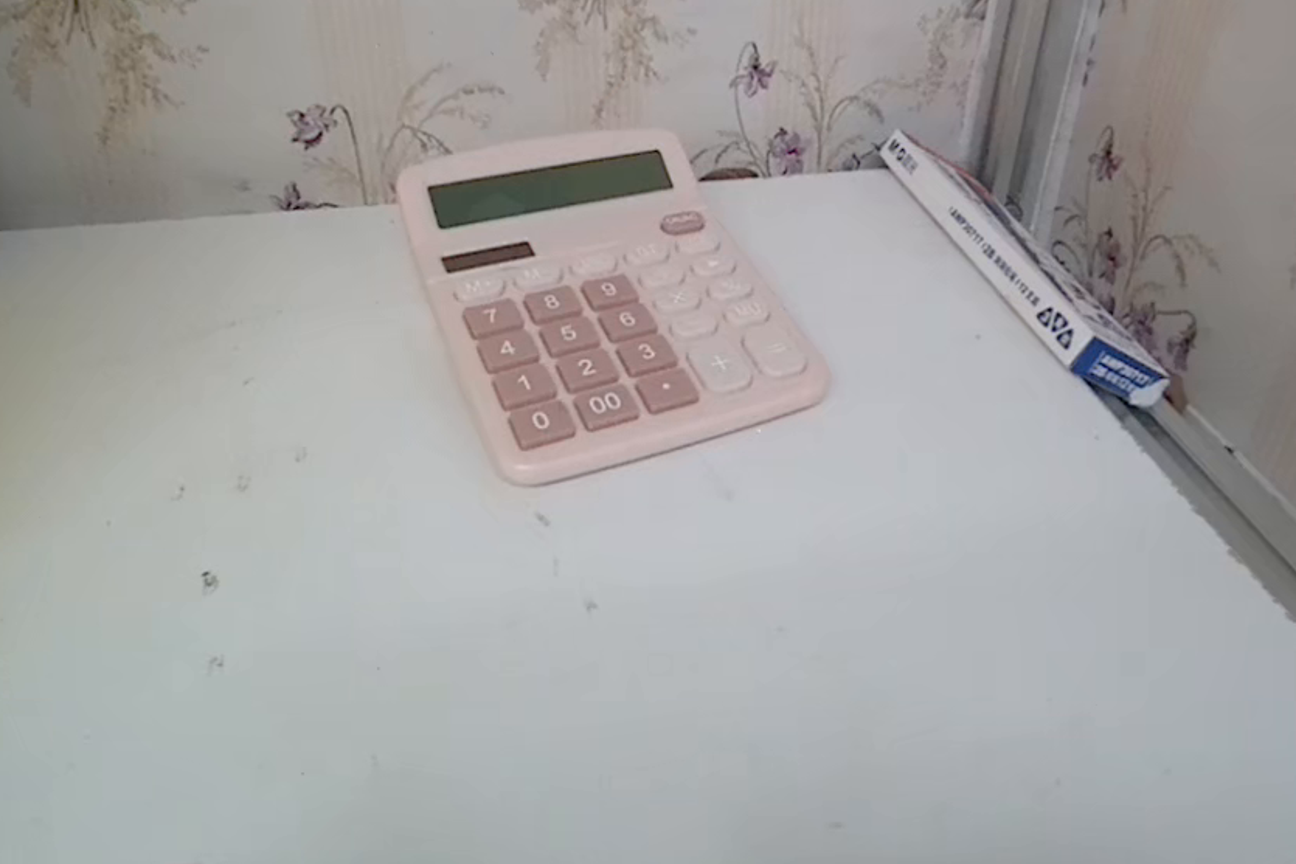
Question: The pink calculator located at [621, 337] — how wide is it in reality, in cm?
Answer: 11.6cm.

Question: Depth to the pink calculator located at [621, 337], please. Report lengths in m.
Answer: 0.360m.

